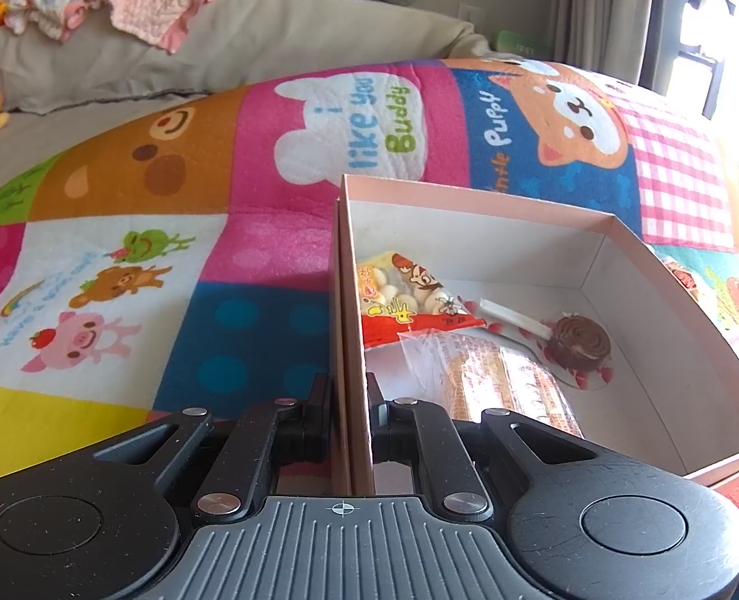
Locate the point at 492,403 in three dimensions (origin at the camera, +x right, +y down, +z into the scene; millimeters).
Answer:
(47, 40, 151)

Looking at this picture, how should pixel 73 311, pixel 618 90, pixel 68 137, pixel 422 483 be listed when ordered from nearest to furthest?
pixel 422 483 → pixel 73 311 → pixel 618 90 → pixel 68 137

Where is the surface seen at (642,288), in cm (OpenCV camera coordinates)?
(17.4, -0.5, 22.5)

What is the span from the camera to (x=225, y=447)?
7.5 cm

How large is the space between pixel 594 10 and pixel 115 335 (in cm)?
98.8

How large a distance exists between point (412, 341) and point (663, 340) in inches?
6.20

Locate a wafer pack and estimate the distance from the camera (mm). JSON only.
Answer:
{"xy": [502, 382], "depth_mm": 162}

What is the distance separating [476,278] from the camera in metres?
0.271

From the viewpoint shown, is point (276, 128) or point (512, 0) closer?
point (276, 128)

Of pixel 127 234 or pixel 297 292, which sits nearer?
pixel 297 292

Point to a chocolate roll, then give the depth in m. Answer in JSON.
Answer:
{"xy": [580, 346], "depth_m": 0.225}

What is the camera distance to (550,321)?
254 millimetres

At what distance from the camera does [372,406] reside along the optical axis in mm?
100

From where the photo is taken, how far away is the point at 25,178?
300 millimetres

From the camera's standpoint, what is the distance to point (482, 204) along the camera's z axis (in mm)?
242

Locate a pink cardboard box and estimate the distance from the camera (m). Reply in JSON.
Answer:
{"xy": [675, 304], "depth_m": 0.194}

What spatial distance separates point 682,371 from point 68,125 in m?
1.061

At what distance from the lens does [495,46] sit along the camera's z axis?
2.777ft

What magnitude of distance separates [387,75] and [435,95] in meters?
0.054

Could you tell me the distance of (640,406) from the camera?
20.7 cm

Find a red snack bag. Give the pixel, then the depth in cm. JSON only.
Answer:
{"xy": [413, 298], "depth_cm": 22.3}
